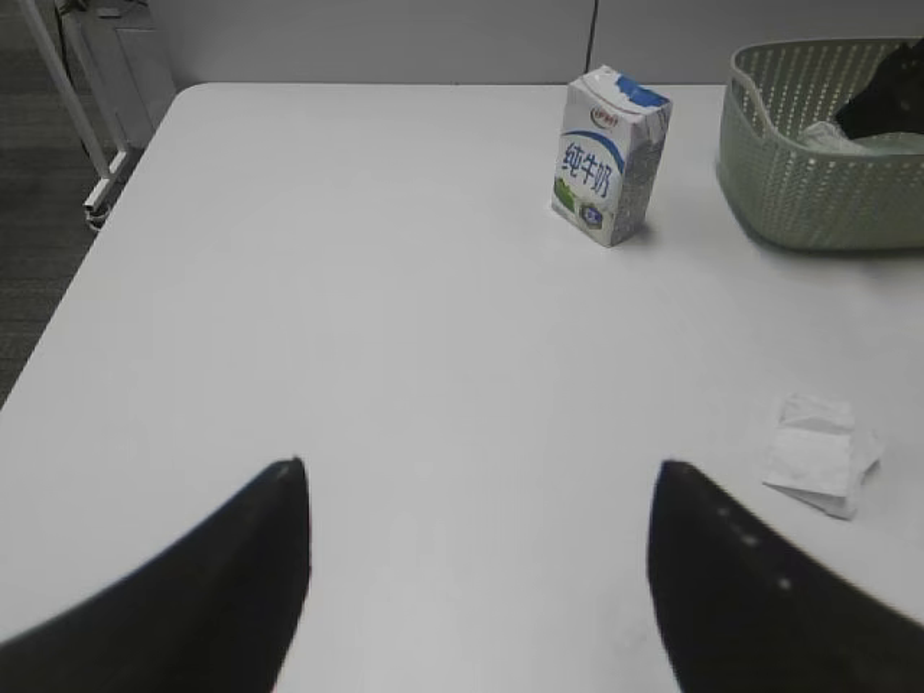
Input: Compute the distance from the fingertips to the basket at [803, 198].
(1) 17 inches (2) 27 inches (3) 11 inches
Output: 1
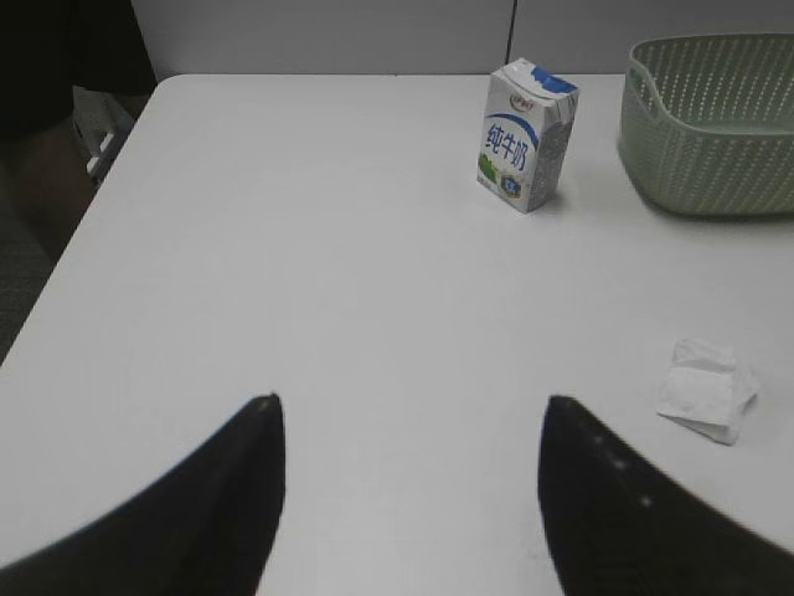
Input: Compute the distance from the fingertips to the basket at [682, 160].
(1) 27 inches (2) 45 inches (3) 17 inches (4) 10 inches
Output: 3
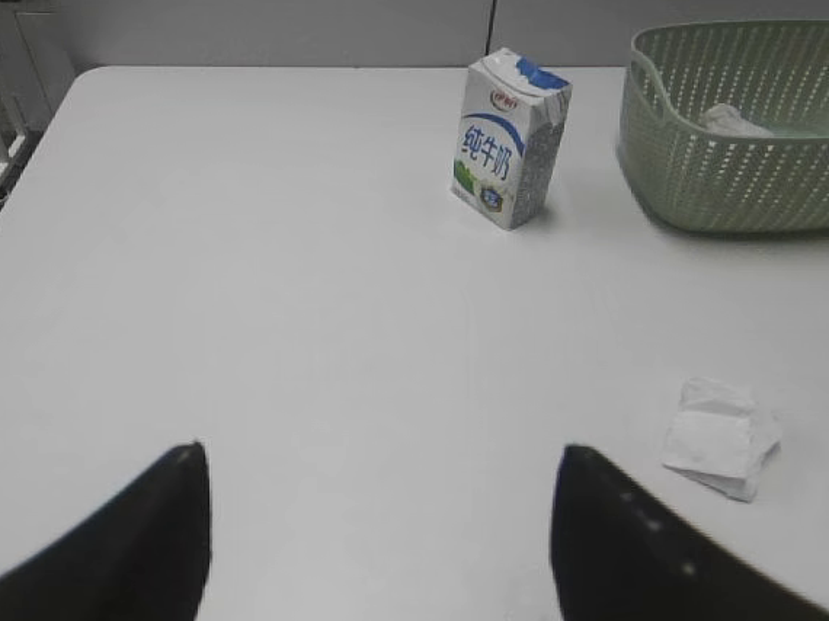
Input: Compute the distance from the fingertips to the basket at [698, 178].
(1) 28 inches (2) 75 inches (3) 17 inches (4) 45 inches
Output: 3
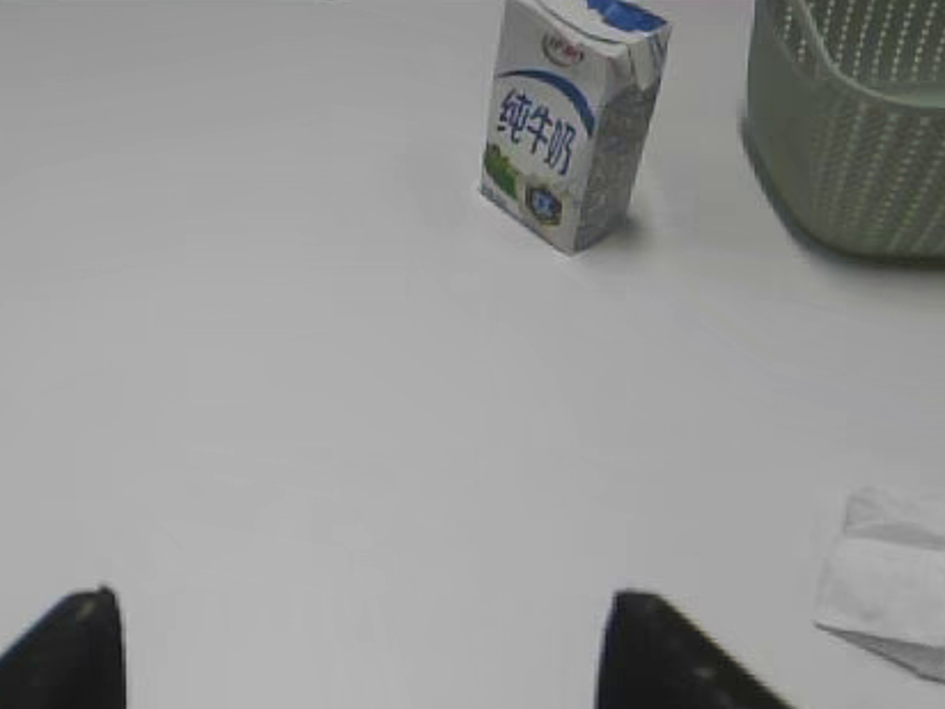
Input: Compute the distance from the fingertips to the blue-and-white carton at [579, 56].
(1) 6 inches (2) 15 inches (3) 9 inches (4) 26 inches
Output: 2
